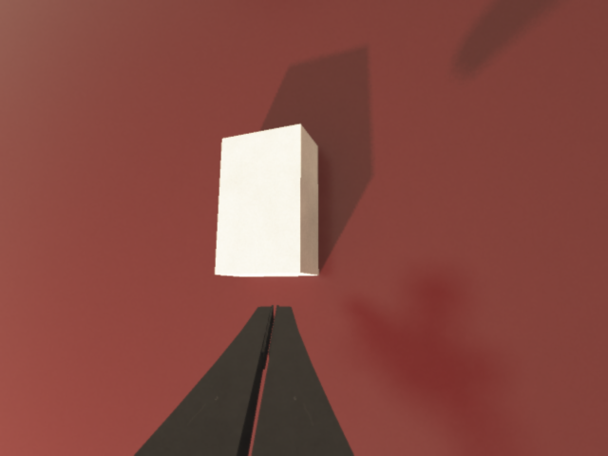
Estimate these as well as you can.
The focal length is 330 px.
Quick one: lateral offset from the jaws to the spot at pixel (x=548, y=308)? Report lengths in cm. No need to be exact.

10 cm right

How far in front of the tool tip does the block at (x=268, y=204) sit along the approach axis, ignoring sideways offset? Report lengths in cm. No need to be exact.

5 cm

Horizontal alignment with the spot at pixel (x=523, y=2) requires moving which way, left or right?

Right

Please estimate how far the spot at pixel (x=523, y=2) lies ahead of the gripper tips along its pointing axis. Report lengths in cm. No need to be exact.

7 cm

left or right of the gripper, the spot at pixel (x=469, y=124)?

Right

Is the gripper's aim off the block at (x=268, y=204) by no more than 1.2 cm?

No

